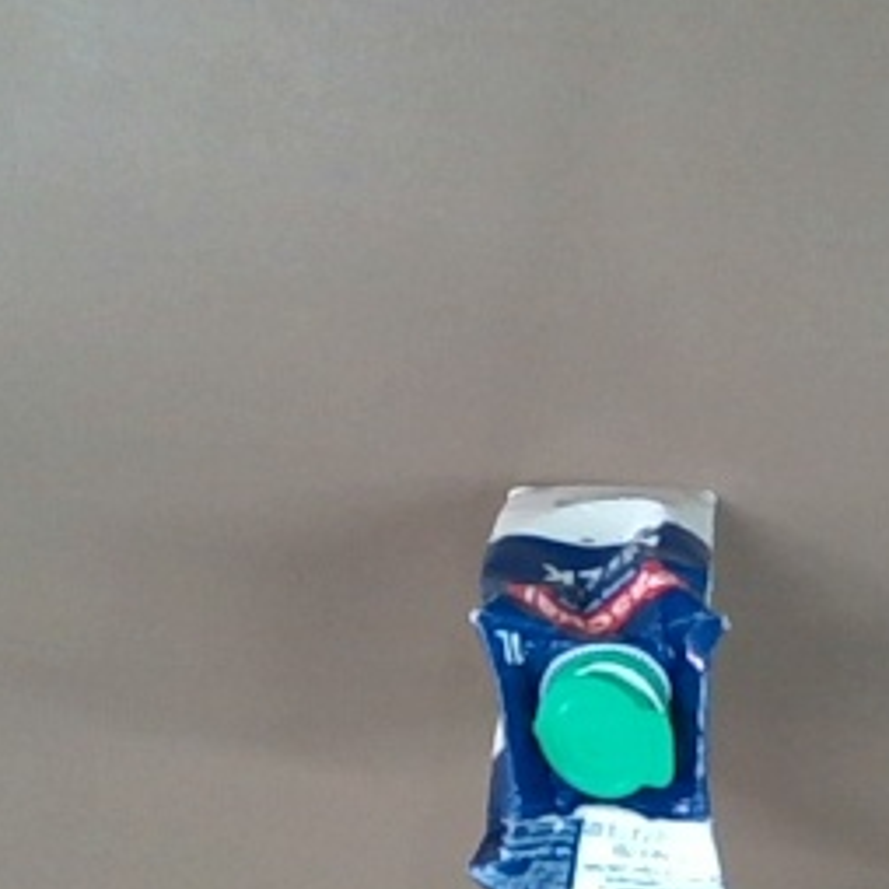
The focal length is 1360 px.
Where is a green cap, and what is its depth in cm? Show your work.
Position in the image: (600, 708)
Edges: (603, 645), (603, 796)
Span in the image = 796 - 645 = 151 px
Physical span ≈ 3.5 cm
Depth = focal length * physical span / span in the image = 1360 * 3.5 / 151 = 31.5 cm
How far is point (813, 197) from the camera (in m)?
0.467
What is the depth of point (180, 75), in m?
0.471
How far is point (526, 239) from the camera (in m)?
0.478
